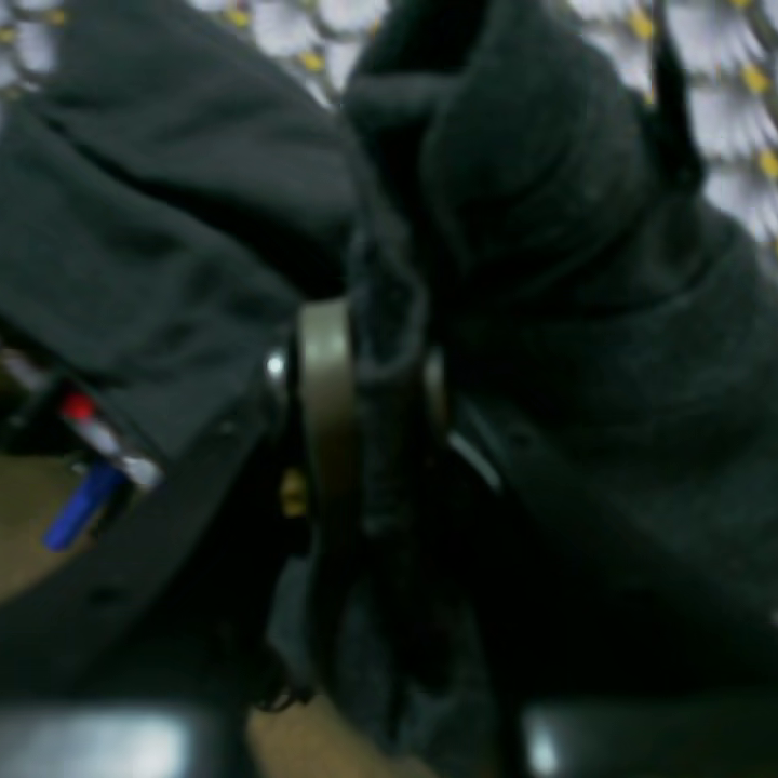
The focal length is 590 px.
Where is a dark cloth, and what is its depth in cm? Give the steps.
Pixel: (151, 239)
Edges: (39, 349), (273, 66)
Size in pixels = sqrt((273 - 39)^2 + (349 - 66)^2) = 367 px
True size ≈ 13.9 cm
Distance from the camera = focal length * true size / size in pixels = 590 * 13.9 / 367 = 22.3 cm
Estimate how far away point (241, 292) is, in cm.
20.5
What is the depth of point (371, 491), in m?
0.104
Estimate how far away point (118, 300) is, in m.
0.222
